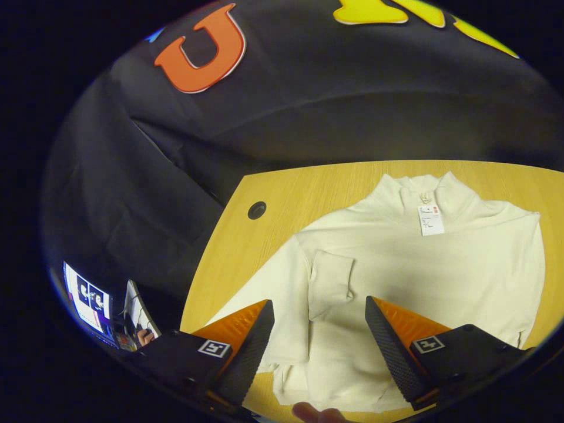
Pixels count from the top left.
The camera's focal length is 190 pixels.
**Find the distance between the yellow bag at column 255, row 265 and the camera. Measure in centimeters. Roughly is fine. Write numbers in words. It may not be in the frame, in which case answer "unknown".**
unknown

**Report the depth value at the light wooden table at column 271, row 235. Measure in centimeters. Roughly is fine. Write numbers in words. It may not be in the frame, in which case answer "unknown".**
Thirty-nine centimetres.

